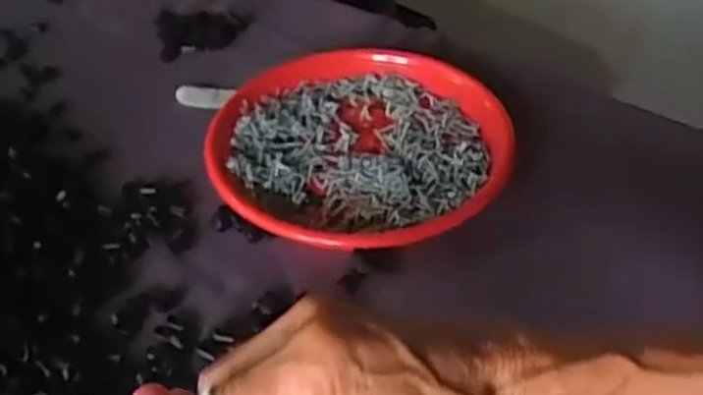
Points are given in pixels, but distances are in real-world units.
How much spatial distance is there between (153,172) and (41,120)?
5.35 inches

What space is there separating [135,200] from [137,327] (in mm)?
121

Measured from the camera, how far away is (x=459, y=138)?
603mm

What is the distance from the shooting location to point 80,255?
20.36 inches

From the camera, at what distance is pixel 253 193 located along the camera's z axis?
0.548m

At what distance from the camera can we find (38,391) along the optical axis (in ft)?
1.393

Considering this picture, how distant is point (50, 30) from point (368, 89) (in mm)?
356

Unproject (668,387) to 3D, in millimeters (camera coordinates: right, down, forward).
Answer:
(121, 73, 277)

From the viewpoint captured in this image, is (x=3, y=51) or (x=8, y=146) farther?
(x=3, y=51)

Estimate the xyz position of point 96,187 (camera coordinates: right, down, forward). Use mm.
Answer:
(-201, -8, 571)

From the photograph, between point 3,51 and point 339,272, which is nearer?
point 339,272

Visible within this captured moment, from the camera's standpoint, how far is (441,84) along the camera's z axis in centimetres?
64.3

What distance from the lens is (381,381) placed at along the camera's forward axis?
0.240 metres

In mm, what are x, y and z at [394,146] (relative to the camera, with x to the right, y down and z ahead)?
(35, -42, 598)

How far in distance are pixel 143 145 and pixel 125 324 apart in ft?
0.620

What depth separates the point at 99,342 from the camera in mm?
465

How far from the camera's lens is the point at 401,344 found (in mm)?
247

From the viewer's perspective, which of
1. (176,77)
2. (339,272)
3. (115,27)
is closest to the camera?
(339,272)

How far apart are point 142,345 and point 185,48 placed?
357 mm

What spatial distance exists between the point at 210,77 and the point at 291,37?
9.9 cm

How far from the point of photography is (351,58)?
25.96 inches

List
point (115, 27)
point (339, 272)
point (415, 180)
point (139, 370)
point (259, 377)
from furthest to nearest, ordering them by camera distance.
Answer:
point (115, 27) > point (415, 180) > point (339, 272) > point (139, 370) > point (259, 377)

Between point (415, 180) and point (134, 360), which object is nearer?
point (134, 360)
